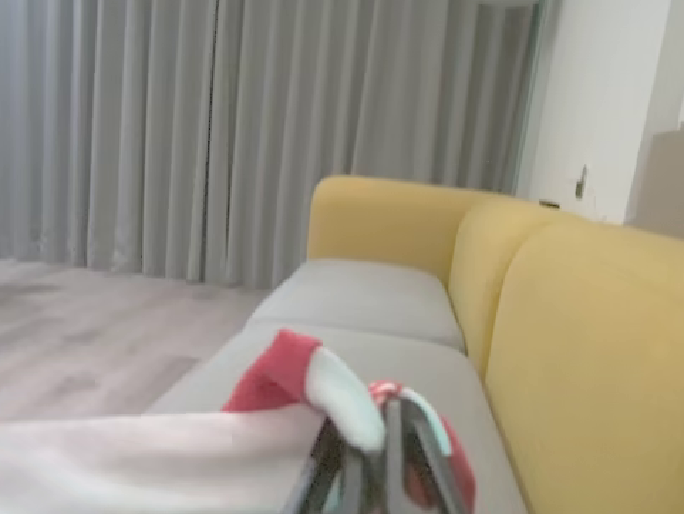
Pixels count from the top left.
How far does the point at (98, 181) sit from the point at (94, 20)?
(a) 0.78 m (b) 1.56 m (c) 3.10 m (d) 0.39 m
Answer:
(a) 0.78 m
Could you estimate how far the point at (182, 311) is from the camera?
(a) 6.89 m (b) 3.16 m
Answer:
(b) 3.16 m
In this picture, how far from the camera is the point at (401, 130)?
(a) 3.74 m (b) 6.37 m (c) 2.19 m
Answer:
(a) 3.74 m
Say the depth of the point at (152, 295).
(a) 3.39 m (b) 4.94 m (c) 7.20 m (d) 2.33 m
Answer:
(a) 3.39 m
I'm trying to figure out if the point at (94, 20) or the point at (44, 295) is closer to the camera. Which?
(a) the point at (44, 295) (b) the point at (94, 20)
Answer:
(a) the point at (44, 295)
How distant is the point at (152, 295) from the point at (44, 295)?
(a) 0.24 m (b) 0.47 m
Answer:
(b) 0.47 m
